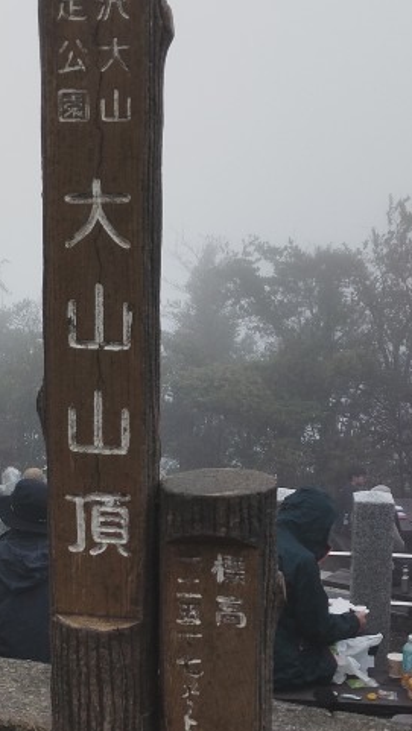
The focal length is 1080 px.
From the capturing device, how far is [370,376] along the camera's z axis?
24.2 meters

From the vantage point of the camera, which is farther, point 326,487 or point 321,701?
point 326,487

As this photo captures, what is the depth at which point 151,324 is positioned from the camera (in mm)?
2857

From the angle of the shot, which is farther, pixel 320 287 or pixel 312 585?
pixel 320 287

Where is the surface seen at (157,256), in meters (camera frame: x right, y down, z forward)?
(-0.13, -0.29, 2.92)

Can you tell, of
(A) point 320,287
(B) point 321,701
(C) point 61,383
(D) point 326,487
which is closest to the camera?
(C) point 61,383

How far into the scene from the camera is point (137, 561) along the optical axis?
2891mm

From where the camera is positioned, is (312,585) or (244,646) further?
(312,585)

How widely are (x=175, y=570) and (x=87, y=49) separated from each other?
1.37 m

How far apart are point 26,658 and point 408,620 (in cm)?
627

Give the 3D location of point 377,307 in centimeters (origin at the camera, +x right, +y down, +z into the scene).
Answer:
(410, -135, 2644)

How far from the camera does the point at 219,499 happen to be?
283cm

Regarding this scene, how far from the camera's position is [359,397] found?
955 inches

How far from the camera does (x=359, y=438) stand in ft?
78.3

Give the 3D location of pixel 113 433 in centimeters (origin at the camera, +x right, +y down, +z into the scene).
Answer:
(-25, 18, 285)

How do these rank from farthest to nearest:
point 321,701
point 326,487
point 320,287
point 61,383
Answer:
point 320,287, point 326,487, point 321,701, point 61,383

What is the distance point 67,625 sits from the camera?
2911 millimetres

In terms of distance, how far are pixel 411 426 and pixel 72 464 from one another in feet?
70.0

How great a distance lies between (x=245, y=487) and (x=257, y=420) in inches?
833

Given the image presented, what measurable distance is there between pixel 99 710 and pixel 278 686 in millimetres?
2321

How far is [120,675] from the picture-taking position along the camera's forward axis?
2.90m

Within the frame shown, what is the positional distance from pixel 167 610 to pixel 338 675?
257cm

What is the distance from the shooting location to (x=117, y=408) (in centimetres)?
284
